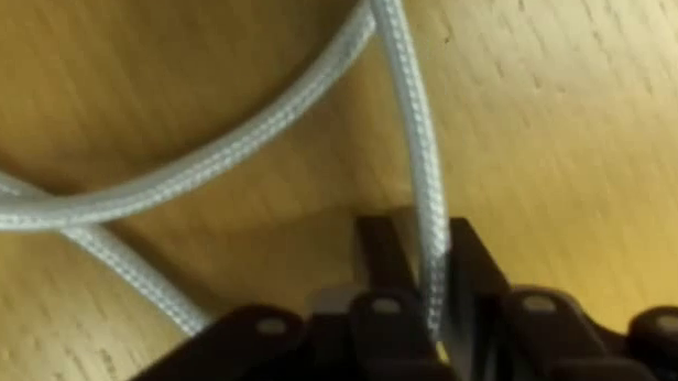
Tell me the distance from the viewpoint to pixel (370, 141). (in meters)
It's 0.174 m away.

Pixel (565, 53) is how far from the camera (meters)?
It's 0.176 m away.

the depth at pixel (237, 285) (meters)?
Around 0.177 m.

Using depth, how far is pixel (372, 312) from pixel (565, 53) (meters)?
Estimated: 0.081 m.

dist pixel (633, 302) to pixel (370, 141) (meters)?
approx 0.073 m

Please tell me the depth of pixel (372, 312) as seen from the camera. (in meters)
Close to 0.128 m.

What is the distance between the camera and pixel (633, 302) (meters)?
Depth: 0.193 m.

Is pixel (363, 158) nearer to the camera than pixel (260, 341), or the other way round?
Pixel (260, 341) is the nearer one.

